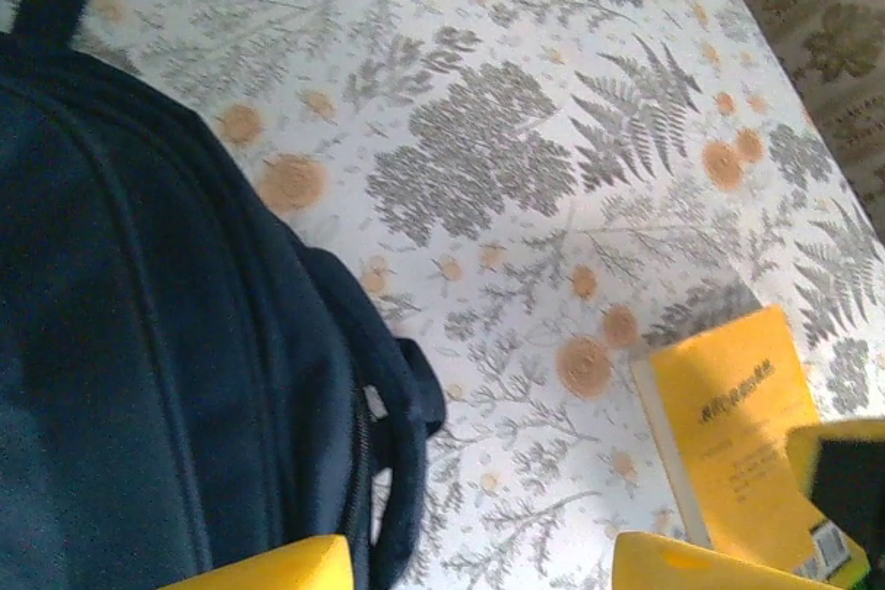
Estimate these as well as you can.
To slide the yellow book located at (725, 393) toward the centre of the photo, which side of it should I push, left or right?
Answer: right
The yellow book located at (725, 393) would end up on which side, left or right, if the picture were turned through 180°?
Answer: left
